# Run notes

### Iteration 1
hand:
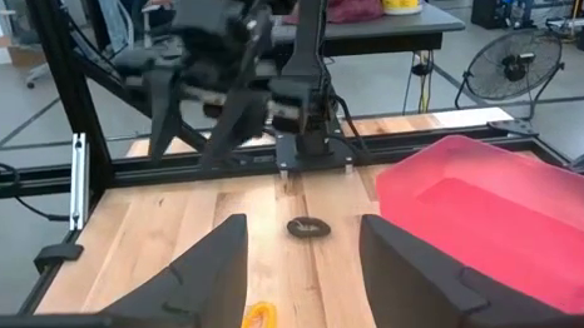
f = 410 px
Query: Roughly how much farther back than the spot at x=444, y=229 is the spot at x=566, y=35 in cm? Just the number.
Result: 332.5
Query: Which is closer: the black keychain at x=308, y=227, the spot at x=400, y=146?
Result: black keychain at x=308, y=227
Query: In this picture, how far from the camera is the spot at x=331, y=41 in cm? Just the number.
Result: 93.1

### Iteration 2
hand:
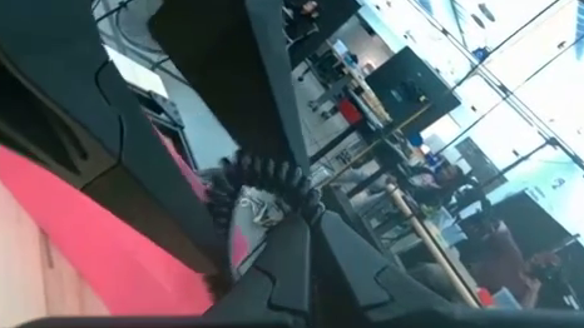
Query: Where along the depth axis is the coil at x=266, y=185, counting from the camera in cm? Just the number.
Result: 11.1

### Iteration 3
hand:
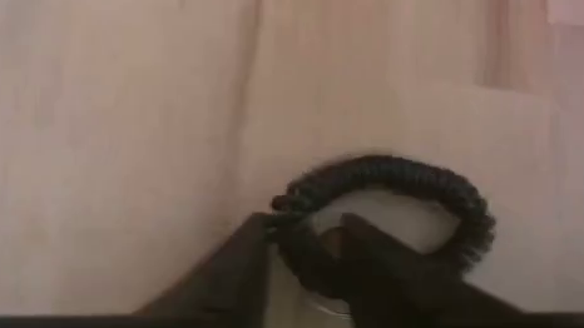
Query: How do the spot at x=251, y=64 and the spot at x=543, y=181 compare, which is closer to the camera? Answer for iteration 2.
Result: spot at x=251, y=64
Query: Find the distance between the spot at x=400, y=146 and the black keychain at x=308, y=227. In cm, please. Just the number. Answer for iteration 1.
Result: 27.2

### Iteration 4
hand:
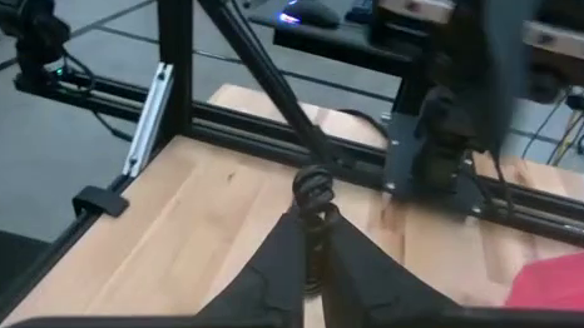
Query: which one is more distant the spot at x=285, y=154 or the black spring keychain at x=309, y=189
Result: spot at x=285, y=154
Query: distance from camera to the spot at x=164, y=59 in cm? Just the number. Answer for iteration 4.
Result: 52.0
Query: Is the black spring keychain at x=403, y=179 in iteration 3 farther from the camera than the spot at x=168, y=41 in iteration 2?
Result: no
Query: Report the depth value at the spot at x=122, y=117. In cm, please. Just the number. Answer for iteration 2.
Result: 7.6
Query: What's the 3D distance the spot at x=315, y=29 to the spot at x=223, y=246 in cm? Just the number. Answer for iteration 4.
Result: 56.3
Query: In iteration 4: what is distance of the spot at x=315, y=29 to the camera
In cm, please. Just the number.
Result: 84.5
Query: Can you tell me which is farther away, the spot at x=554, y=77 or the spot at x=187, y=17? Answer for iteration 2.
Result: spot at x=554, y=77
